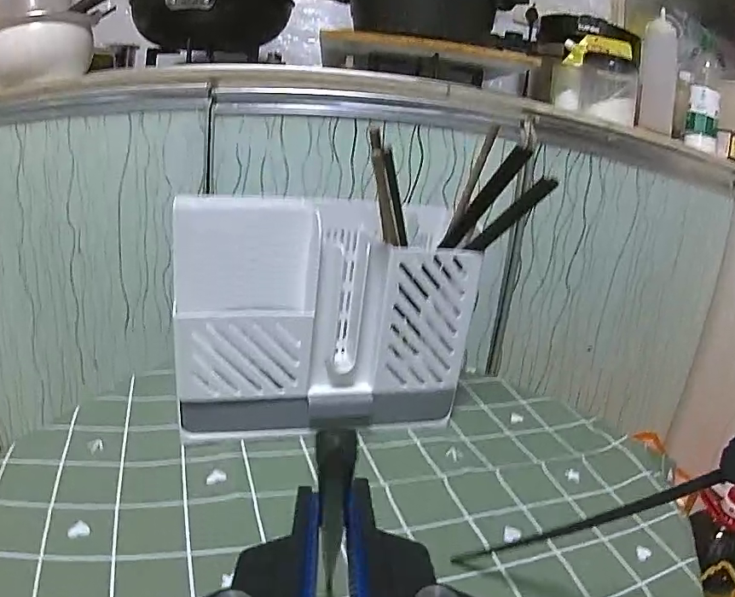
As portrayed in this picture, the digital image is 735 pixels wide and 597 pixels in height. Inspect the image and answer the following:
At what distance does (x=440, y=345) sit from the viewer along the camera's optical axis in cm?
43.2

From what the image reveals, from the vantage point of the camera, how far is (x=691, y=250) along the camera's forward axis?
79.1cm

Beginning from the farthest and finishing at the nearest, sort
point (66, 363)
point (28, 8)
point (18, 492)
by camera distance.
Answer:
point (66, 363) > point (28, 8) > point (18, 492)

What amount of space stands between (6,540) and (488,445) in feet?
1.282

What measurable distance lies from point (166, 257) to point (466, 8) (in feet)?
2.287

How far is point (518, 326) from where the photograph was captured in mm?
803

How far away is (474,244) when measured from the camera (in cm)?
41.3

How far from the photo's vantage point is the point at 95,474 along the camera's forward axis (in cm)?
33.4

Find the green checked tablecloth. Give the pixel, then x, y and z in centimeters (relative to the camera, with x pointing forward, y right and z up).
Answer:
(158, 495), at (32.6, -14.6, -13.5)

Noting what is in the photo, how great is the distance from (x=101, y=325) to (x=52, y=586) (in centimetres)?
59.6

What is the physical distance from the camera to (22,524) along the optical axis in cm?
26.8

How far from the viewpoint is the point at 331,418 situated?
41.6 centimetres

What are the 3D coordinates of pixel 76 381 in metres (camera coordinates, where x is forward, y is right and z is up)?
(0.789, -0.496, -0.130)

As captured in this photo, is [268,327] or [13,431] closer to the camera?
[268,327]

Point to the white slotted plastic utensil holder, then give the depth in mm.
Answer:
(320, 315), 397 mm

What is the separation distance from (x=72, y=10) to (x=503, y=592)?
90.6 cm

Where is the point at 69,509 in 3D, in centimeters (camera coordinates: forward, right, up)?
(29.3, -20.3, -13.8)

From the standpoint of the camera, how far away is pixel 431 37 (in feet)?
2.874

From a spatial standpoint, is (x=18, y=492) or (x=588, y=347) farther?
(x=588, y=347)
